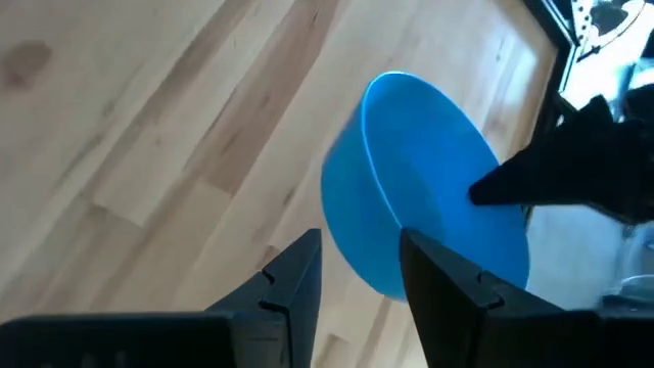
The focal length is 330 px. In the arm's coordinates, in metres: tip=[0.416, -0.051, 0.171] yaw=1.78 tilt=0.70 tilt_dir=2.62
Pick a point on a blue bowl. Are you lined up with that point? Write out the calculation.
Blue bowl: pixel (410, 154)
Where the gripper would land if lowered straight down: (237, 236)
Gap right in the picture ≈ 0.076 m
Gap up in the picture ≈ 0.050 m
Picture right, in the arm's axes = (cos(yaw), sin(yaw)) = (cos(1.78), sin(1.78)) = (-0.208, 0.978)
Picture up, in the arm's axes = (-sin(yaw), cos(yaw)) = (-0.978, -0.208)
Move = gap right × picture right + gap up × picture up = 0.076 × (-0.208, 0.978) + 0.050 × (-0.978, -0.208) = (-0.065, 0.064) m
Goal = tip + move = (0.416, -0.051) + (-0.065, 0.064) = (0.351, 0.013) m
Length of the move = √((-0.065)² + 0.064²) = 0.091 m
Lined up (within 0.02 m)? 0.091 ≥ 0.02, so no
